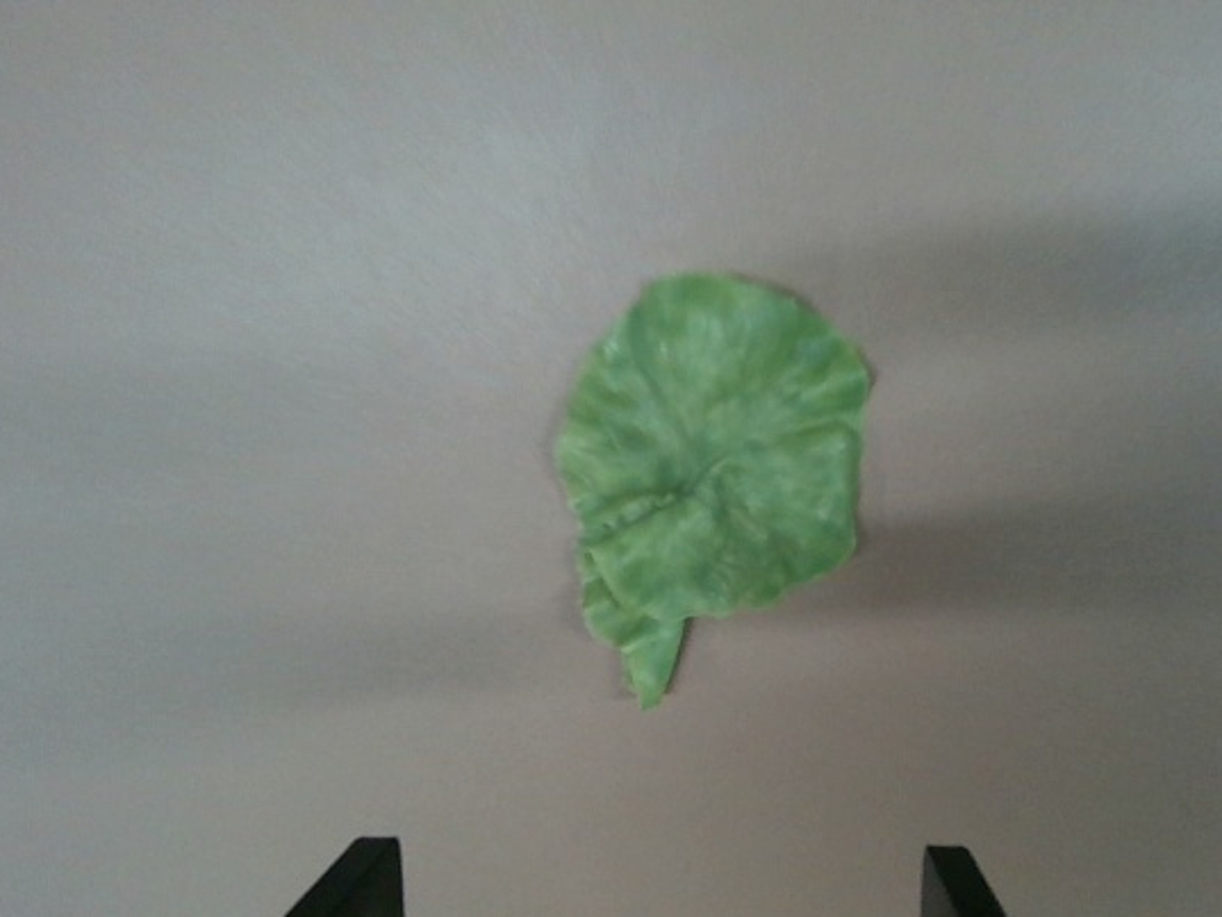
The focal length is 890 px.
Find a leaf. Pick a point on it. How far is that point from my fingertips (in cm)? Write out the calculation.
Where the fingertips would meet: pixel (664, 889), depth ≈ 16.4 cm
Leaf: pixel (708, 444), depth ≈ 29.5 cm
Ahead = object depth − fingertip depth = 29.5 − 16.4 = 13.1 cm
Right of the fingertips ≈ 0.7 cm
Down from the fingertips ≈ -9.9 cm
Straight-line distance = √(ahead² + right² + down²) = √(13.1² + 0.7² + (-9.9)²) = 16.4 cm
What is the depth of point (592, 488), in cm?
30.2
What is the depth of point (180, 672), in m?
0.337
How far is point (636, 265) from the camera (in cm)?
28.0
